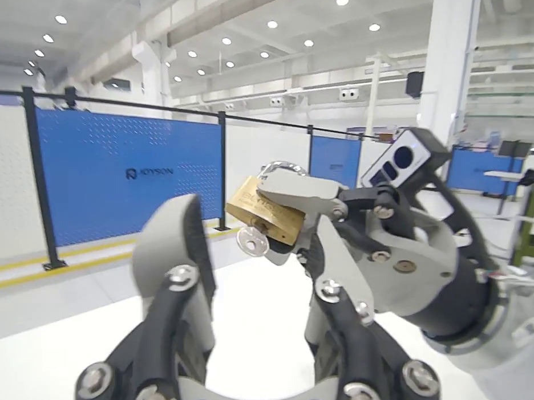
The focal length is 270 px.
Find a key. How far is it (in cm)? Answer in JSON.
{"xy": [253, 244], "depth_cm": 16.2}
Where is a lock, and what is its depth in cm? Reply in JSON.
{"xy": [265, 211], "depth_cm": 16.0}
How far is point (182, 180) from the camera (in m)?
2.402
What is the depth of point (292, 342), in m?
0.404
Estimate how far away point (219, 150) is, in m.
2.606
